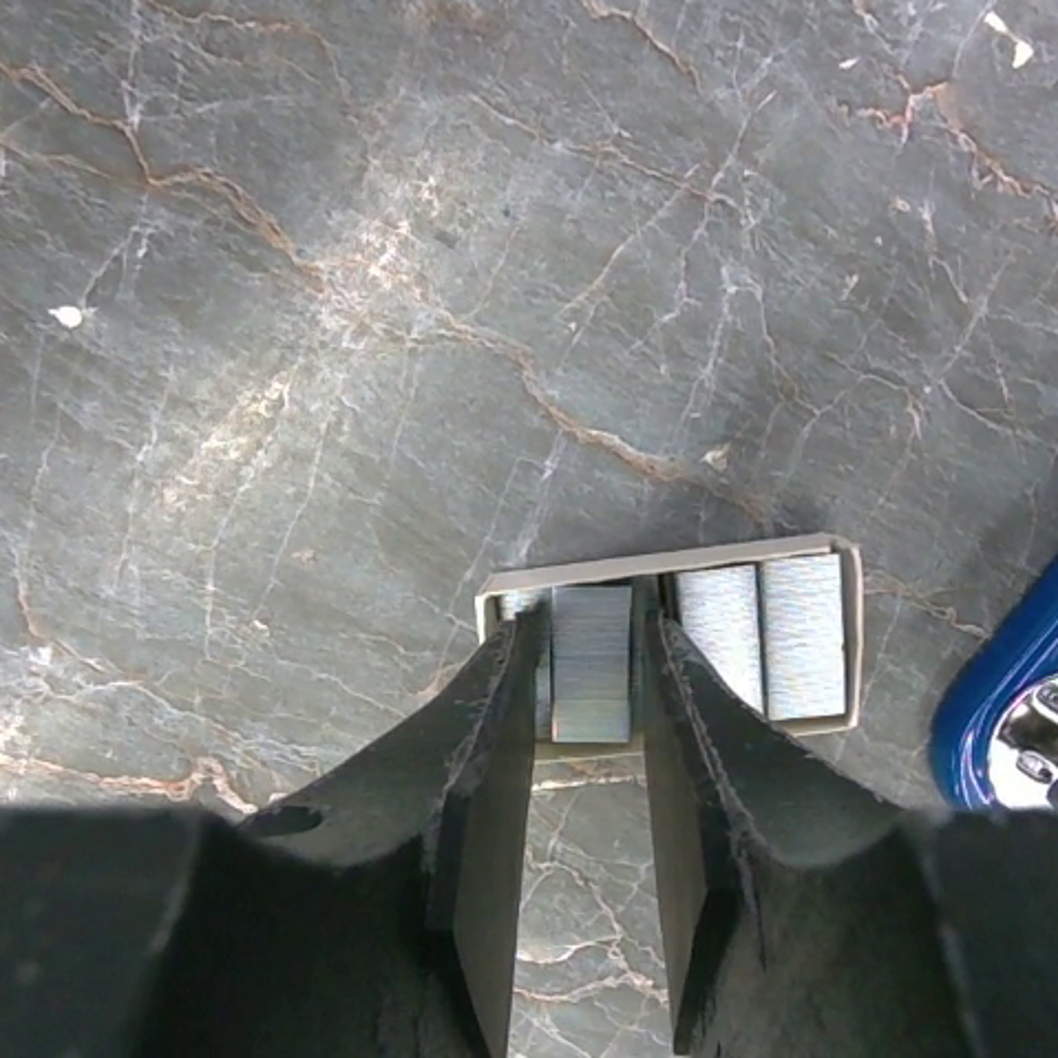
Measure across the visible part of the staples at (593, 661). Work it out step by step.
Real size ~ 2.5 cm
Edge pixels: (593, 586), (593, 743)
Apparent size = 743 - 586 = 157 px
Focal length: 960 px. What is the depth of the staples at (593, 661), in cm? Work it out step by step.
Distance = focal length * real size / apparent size = 960 * 2.5 / 157 = 15.3 cm
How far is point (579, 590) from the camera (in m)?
0.15
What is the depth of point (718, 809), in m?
0.08
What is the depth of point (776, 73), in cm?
14.2
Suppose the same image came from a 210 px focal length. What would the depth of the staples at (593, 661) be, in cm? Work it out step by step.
Distance = focal length * real size / apparent size = 210 * 2.5 / 157 = 3.3 cm
